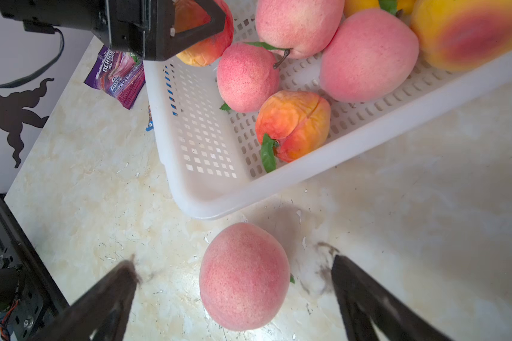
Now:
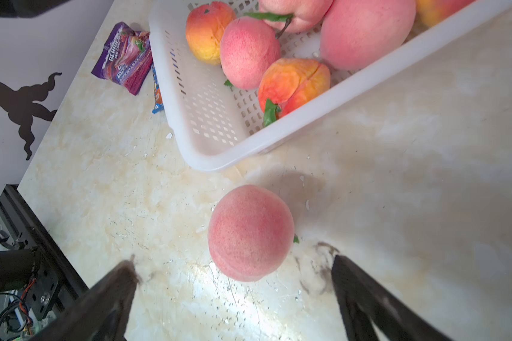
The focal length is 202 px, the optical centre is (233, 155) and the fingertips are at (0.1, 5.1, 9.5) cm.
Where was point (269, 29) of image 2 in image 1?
[269, 53]
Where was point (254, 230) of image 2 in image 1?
[248, 283]
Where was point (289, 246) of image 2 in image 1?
[285, 295]
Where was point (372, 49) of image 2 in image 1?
[371, 86]
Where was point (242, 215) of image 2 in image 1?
[236, 265]
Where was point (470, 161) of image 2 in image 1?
[472, 209]
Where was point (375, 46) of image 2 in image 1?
[374, 83]
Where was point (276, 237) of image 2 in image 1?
[271, 290]
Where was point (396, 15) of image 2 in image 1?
[396, 55]
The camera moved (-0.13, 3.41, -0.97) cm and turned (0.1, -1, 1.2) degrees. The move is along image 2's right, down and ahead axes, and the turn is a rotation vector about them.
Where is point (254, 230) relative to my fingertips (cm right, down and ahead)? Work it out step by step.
Match in image 1: (248, 283)
Lens distortion: small
Without the rotation = (248, 283) rotated by (-0.1, 1, -1.2) degrees = (254, 283)
Parallax in y = 283 − 230 = 53 px
Pixels from centre = 283 − 155 = 128 px
Depth = (focal length × move down − pixels from centre × move ahead) / parallax = (202 × 3.41 − 128 × (-0.97)) / 53 = (688.82 − (-124.16)) / 53 = 812.98 / 53 = 15.3 cm
Right of the camera ≈ 1.6 cm
Down from the camera ≈ 5.3 cm
From the fingertips = (right, down, depth) − fingertips = (1.6, 5.3, 15.3) − (0.1, 5.1, 9.5) = (1.5, 0.2, 5.8) cm
Would closing now pinch that exact spot? no
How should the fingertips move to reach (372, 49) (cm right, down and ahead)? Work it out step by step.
Match in image 1: (371, 86)
Lens distortion: small, but non-square pixels can throw off triangulation
Depth by eye ≈ 18.4 cm
Right of the camera ≈ 12.7 cm
Down from the camera ≈ -9.1 cm
From the fingertips = (right, down, depth) − fingertips = (12.7, -9.1, 18.4) − (0.1, 5.1, 9.5) = (12.6, -14.2, 8.9) cm
Would closing now pinch that exact spot? no
